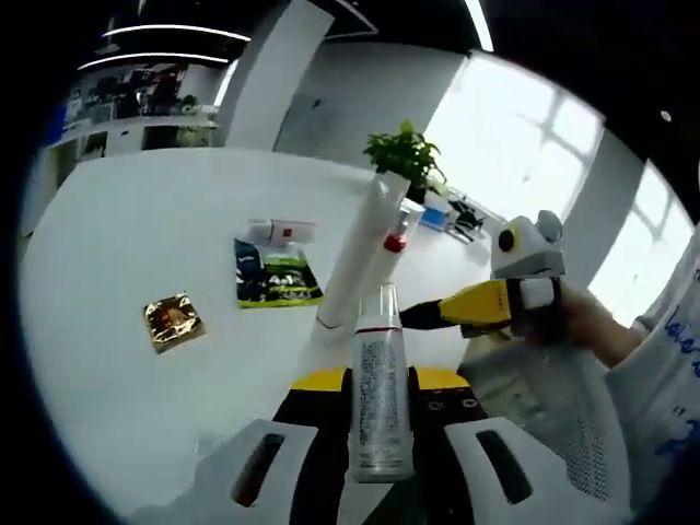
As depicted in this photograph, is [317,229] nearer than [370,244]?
No

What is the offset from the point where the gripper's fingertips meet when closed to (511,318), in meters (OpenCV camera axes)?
(0.096, -0.017, 0.011)

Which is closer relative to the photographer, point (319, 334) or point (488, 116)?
point (319, 334)

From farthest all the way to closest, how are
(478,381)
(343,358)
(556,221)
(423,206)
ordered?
(423,206) > (478,381) > (343,358) > (556,221)

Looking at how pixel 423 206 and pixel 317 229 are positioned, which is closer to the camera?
pixel 317 229

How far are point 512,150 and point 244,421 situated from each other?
2626 mm

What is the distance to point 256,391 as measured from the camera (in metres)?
0.169

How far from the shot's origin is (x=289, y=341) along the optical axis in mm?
232

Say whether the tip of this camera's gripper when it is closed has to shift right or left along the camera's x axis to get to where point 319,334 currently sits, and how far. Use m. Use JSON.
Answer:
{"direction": "left", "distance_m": 0.055}

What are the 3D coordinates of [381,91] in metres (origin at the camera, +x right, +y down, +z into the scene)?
(0.098, -2.157, 2.205)

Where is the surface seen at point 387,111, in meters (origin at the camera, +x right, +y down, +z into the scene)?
(0.172, -1.860, 2.265)

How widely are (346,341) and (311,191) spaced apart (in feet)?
1.802

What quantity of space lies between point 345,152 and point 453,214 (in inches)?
81.81

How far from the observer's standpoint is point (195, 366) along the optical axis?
0.153m

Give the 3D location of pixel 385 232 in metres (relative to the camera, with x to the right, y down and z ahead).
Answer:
(0.011, -0.032, 0.200)

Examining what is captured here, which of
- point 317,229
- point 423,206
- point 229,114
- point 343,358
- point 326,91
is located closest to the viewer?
point 343,358

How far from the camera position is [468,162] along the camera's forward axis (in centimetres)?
207.5

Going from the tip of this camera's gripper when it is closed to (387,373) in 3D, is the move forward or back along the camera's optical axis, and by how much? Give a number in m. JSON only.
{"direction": "back", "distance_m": 0.029}

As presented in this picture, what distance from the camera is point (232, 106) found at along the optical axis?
1.711 metres

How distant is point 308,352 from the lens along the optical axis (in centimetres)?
23.2

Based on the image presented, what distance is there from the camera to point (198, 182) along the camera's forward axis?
1.424 feet

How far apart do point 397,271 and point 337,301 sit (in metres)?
0.271

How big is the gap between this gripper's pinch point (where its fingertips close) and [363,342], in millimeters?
21

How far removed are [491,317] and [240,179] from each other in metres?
0.673

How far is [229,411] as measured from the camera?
139 mm

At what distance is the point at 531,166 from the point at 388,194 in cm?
244.3

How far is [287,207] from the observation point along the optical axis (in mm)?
510
